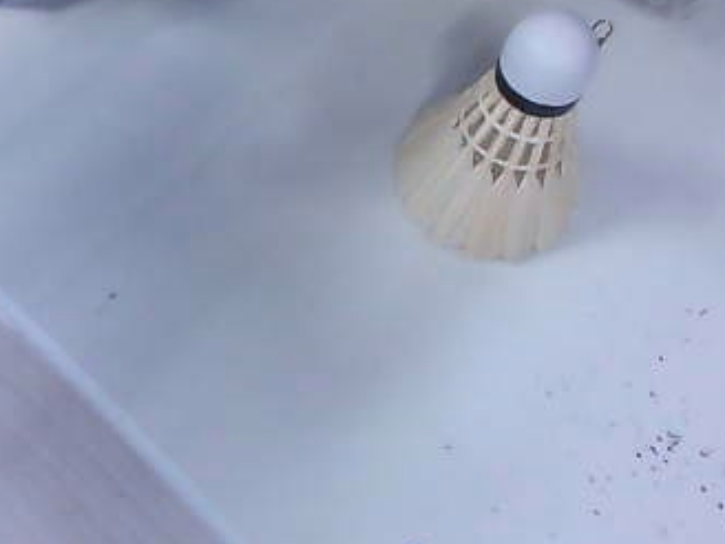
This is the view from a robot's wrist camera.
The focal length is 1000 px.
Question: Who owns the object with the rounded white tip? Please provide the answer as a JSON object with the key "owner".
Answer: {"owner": "cannot be determined from the photo"}

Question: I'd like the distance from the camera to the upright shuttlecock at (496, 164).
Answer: 31.0 cm

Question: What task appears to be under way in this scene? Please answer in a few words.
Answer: Possibly picking up or placing a shuttlecock.

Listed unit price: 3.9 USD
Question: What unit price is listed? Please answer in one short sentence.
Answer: The listed unit price is 3.9 USD.

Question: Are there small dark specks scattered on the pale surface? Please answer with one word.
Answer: Yes

